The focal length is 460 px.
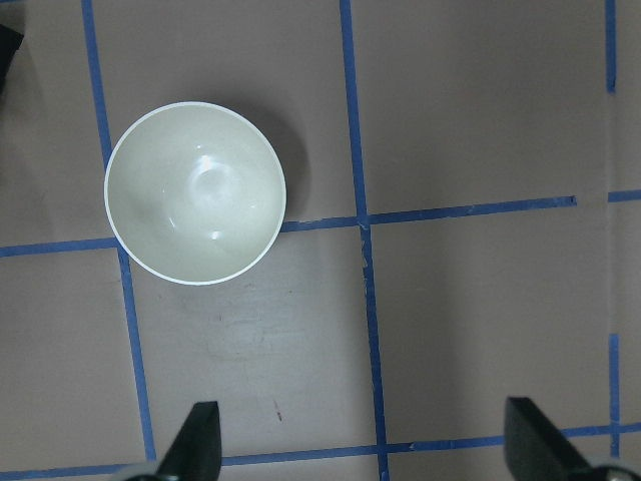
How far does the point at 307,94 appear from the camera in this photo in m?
0.441

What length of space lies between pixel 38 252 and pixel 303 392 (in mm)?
303

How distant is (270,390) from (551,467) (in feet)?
1.289

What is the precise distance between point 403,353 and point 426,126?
0.226 m

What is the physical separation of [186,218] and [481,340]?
0.319 metres

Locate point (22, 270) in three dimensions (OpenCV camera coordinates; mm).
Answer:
(-305, 31, 465)

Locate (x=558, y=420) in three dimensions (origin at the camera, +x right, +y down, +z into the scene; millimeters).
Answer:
(241, 187, 477)

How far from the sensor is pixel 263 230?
17.06 inches

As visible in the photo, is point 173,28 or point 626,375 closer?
point 173,28

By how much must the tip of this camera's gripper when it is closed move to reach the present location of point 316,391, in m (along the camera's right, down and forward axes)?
(-0.020, 0.098, 0.317)

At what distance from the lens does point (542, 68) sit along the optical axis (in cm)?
43.3

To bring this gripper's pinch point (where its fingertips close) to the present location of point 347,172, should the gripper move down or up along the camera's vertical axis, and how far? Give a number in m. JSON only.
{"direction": "up", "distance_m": 0.123}

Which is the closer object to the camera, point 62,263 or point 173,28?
point 173,28

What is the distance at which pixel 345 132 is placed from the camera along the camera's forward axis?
0.445 m

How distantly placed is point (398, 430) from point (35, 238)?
0.416 metres

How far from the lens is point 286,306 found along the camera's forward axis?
0.467 metres

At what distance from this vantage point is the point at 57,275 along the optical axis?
1.529 feet

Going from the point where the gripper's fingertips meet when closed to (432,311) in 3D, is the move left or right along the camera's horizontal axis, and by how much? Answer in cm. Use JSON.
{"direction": "right", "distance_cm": 9.6}

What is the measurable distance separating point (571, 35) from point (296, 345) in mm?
396

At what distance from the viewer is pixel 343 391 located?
0.477 m

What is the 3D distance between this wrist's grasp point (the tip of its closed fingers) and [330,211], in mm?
307

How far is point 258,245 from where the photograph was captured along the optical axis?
0.425 metres

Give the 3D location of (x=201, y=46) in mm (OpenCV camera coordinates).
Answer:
(-116, -182, 437)

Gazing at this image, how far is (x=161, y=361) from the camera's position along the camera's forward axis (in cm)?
47.6
